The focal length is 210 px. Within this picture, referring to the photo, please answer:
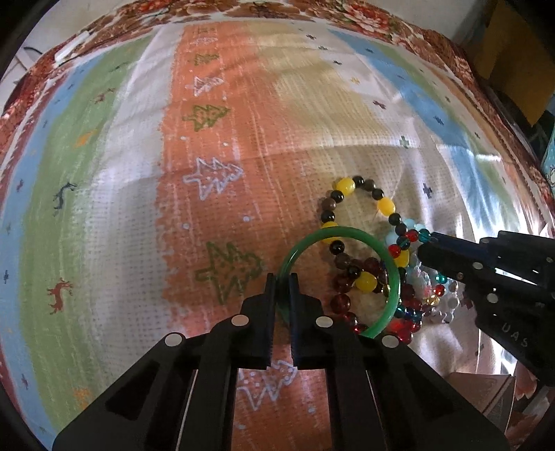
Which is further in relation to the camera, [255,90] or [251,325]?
[255,90]

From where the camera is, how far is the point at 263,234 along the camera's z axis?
0.135 metres

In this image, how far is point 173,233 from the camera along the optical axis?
0.123 m

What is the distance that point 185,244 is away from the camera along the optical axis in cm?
12.2

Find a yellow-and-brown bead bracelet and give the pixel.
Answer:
(347, 185)

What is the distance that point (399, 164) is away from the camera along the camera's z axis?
0.570 ft

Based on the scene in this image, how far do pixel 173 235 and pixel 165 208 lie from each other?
2.1 centimetres

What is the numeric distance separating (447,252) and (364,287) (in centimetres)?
6.1

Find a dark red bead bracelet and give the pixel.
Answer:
[342, 301]

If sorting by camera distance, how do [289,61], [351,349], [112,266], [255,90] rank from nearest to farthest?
[351,349]
[112,266]
[255,90]
[289,61]

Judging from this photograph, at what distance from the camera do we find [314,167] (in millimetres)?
157

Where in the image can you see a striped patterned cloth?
[138,194]

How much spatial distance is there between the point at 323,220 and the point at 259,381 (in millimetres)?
110

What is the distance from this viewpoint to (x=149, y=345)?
93mm

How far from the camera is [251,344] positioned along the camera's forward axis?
0.069m

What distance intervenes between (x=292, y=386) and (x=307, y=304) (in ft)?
0.197

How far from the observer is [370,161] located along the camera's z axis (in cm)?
16.8

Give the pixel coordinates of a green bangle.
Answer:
(347,233)

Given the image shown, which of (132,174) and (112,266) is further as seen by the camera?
(132,174)

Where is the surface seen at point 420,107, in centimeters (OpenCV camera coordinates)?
(21.5, -18.8, 23.7)

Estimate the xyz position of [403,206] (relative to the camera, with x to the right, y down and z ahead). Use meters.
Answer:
(0.103, -0.019, 0.158)
